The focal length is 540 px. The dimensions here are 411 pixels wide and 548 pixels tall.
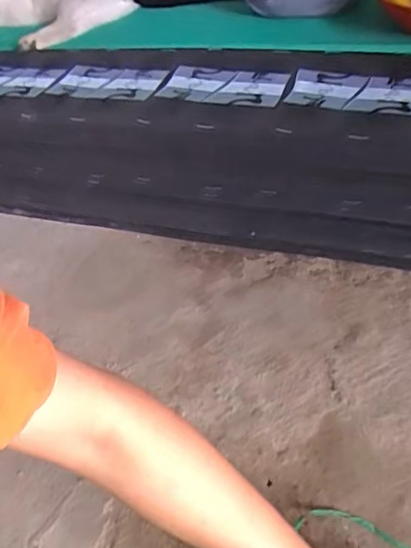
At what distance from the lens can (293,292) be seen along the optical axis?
0.772 meters

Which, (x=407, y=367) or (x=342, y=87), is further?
(x=342, y=87)

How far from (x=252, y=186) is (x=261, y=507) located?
0.513 meters

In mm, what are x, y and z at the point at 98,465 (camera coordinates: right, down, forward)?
(-62, 110, 315)

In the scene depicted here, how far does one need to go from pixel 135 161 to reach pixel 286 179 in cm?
24.2

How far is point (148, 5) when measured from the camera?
1.198 m

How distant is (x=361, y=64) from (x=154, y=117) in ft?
1.098

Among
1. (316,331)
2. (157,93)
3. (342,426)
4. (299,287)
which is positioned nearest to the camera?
(342,426)

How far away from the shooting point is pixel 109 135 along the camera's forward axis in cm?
81.7

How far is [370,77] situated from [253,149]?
226mm

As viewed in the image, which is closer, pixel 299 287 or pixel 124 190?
pixel 299 287

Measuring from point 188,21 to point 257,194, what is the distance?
58.4 centimetres

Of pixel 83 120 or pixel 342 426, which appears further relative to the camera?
pixel 83 120

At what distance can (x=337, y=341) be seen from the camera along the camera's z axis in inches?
26.98

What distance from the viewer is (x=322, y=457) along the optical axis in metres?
0.577

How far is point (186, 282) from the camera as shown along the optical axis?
32.08 inches

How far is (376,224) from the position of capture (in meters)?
0.739

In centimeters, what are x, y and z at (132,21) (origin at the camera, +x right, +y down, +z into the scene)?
(-15.8, -55.0, 117.3)

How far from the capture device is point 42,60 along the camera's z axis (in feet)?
3.558

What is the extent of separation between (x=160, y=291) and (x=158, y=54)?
1.489ft

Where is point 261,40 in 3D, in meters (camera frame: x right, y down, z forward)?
(0.100, -0.413, 0.941)

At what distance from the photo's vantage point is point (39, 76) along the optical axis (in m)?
0.986

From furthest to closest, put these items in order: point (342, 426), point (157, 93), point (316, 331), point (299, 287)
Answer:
point (157, 93)
point (299, 287)
point (316, 331)
point (342, 426)
